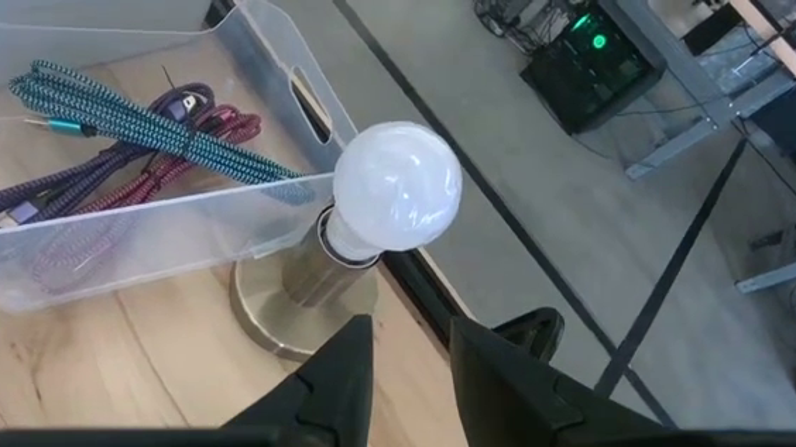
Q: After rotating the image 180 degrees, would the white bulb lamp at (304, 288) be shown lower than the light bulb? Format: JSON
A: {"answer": "no"}
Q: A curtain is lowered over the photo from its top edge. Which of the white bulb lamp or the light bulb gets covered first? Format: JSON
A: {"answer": "the light bulb"}
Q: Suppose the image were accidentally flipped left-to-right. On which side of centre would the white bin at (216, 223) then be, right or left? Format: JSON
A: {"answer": "right"}
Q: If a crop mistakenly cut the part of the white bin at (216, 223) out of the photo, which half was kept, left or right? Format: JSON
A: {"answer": "right"}
